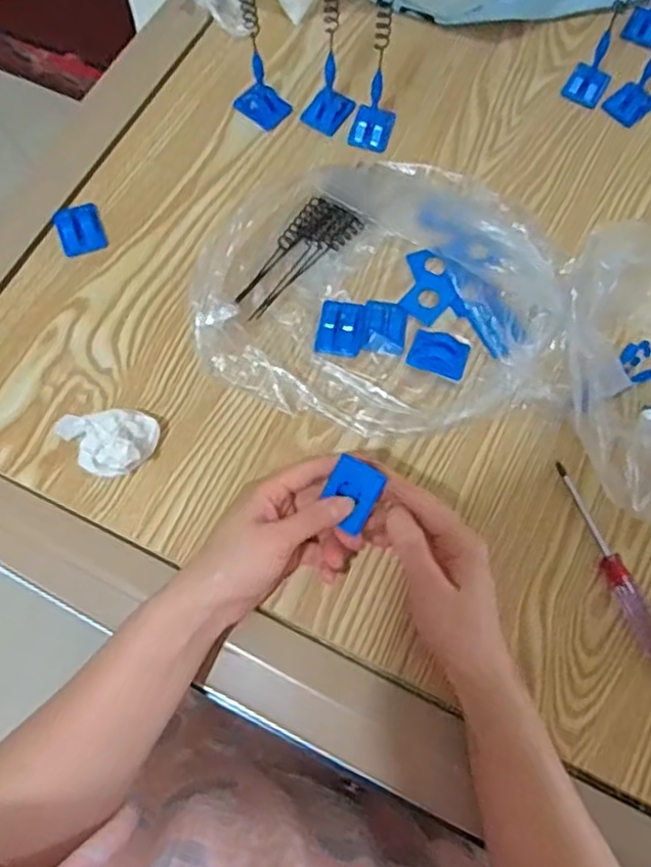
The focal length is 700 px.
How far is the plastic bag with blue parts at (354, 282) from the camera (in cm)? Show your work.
Endpoints: (191, 298), (564, 298)
Actual span ≈ 28.8 cm
Span in the image = 564 - 191 = 373 px
Depth = focal length × actual span / span in the image = 700 × 28.8 / 373 = 54.0 cm
